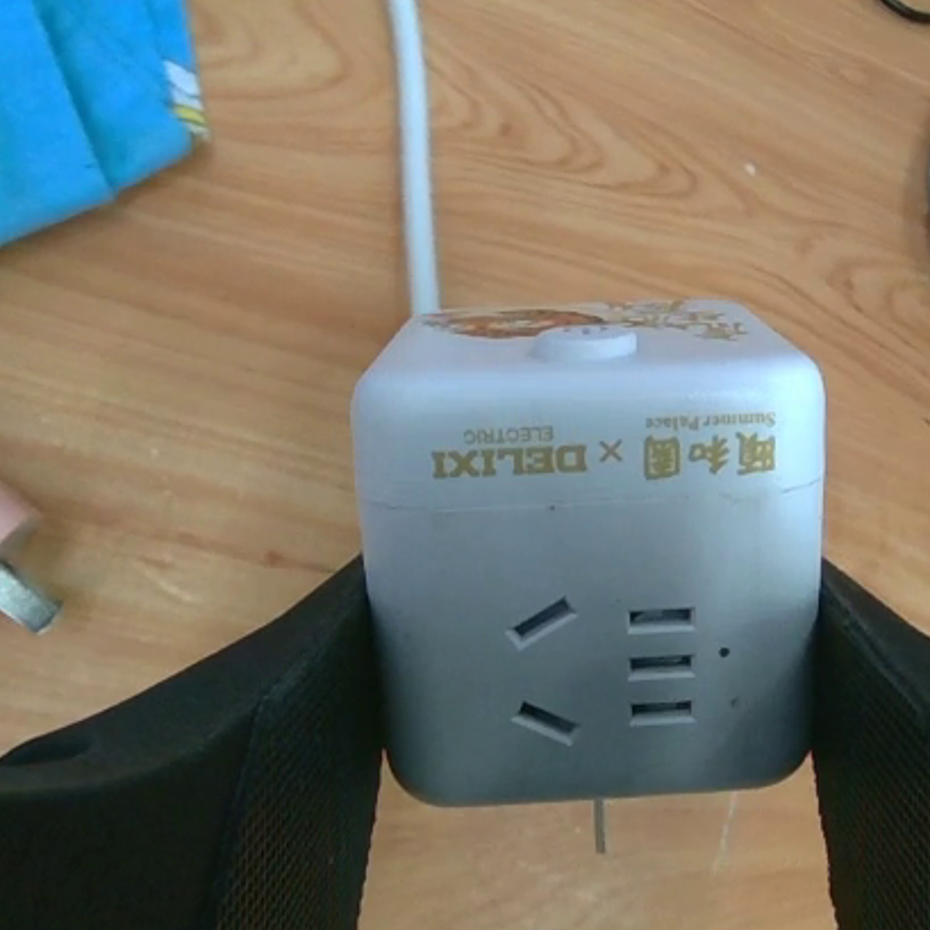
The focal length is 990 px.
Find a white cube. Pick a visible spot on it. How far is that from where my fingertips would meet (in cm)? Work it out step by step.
Where the fingertips would meet: at (603, 573), depth ≈ 14.9 cm
White cube: at (587, 555), depth ≈ 11.4 cm
Forward = object depth - fingertip depth = 11.4 - 14.9 = -3.5 cm
Right of the fingertips ≈ -0.2 cm
Down from the fingertips ≈ -0.6 cm
Straight-line distance = √(forward² + right² + down²) = √((-3.5)² + (-0.2)² + (-0.6)²) = 3.6 cm
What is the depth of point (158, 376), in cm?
22.3
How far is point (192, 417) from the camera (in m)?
0.22
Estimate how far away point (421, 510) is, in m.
0.11
